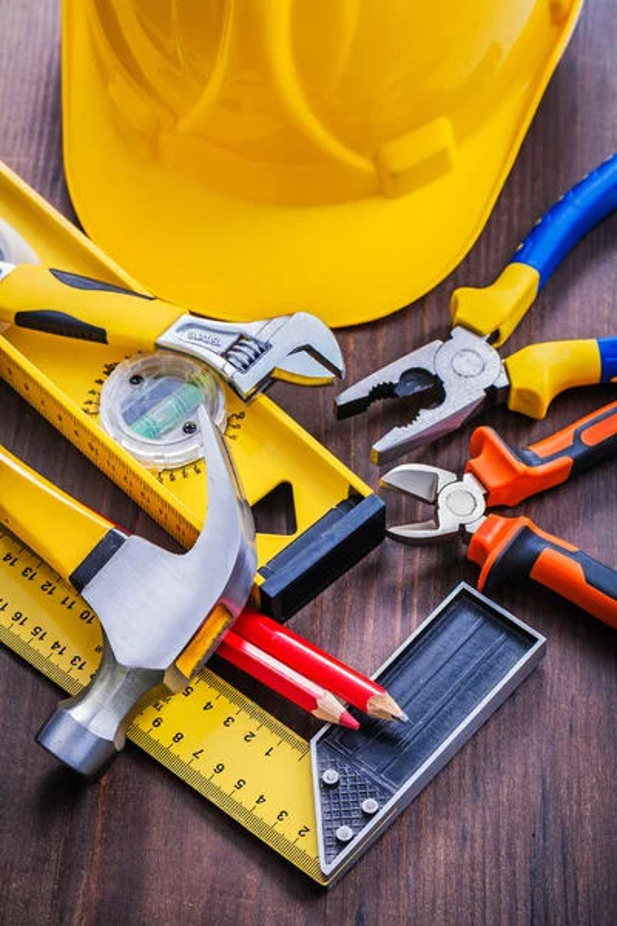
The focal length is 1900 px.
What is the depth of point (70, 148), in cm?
85.2
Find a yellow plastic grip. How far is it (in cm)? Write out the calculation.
Position in the image: (549, 374)
Edge pixels: (509, 394), (599, 351)
Apparent size = sqrt((599 - 509)**2 + (394 - 351)**2) = 100 px
Real size ~ 4.1 cm
Depth = focal length * real size / apparent size = 1900 * 4.1 / 100 = 77.9 cm
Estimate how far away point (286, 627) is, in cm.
75.8
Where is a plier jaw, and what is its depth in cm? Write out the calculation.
Position in the image: (434, 391)
Edge pixels: (338, 417), (498, 357)
Apparent size = sqrt((498 - 338)**2 + (417 - 357)**2) = 171 px
Real size ~ 7.1 cm
Depth = focal length * real size / apparent size = 1900 * 7.1 / 171 = 78.9 cm
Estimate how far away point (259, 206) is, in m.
0.809
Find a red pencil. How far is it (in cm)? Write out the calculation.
Position in the image: (318, 665)
Edge pixels: (238, 618), (406, 718)
Apparent size = sqrt((406 - 238)**2 + (718 - 618)**2) = 196 px
Real size ~ 7.5 cm
Depth = focal length * real size / apparent size = 1900 * 7.5 / 196 = 72.7 cm
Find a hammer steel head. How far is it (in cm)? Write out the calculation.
Position in the image: (158, 619)
Edge pixels: (71, 764), (238, 483)
Apparent size = sqrt((238 - 71)**2 + (764 - 483)**2) = 327 px
Real size ~ 12.3 cm
Depth = focal length * real size / apparent size = 1900 * 12.3 / 327 = 71.5 cm
